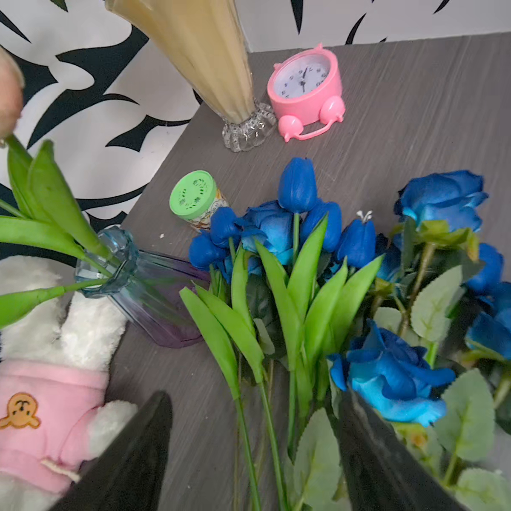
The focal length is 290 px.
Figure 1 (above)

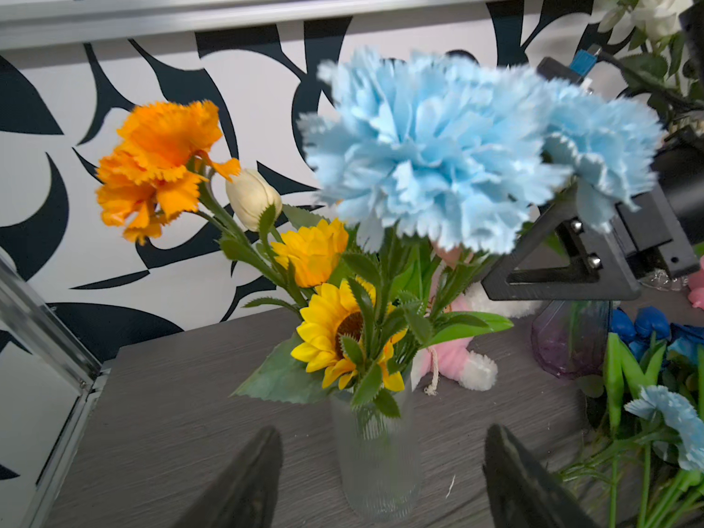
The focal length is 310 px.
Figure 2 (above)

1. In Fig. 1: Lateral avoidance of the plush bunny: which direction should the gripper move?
Right
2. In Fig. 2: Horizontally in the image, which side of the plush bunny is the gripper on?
Left
